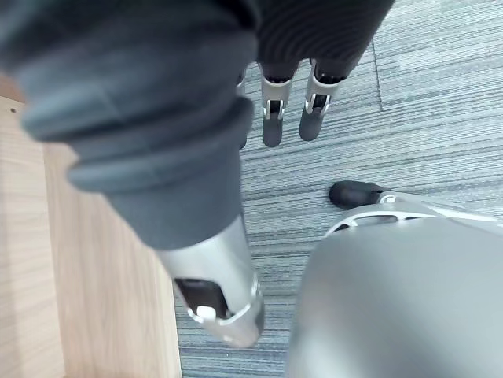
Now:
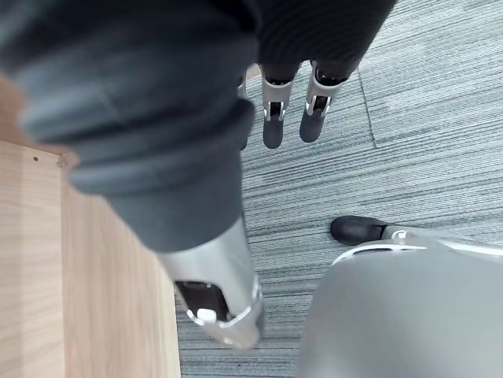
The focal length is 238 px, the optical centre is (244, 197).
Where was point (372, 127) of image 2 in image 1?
[380, 87]
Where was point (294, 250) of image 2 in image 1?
[291, 213]
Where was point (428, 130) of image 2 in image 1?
[436, 93]
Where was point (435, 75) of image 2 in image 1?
[449, 34]
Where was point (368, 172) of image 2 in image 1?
[372, 136]
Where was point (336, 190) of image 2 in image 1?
[338, 154]
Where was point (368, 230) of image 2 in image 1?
[366, 195]
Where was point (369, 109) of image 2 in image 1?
[378, 68]
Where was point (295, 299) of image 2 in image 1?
[290, 260]
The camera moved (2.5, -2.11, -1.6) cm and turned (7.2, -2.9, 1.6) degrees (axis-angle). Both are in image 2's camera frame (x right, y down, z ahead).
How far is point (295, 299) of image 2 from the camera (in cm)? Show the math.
In image 1: (290, 260)
Lens distortion: small
Without the rotation = (290, 260) rotated by (-7.2, 2.9, -1.6) degrees = (307, 293)
Shift in x = 307 - 295 = 12 px
Pixels from centre = 307 - 244 = 63 px
Depth = (focal length × move right - pixels from centre × move ahead) / shift = (238 × 2.5 - 63 × (-1.6)) / 12 = (595 - (-100.8)) / 12 = 695.8 / 12 = 58.0 cm
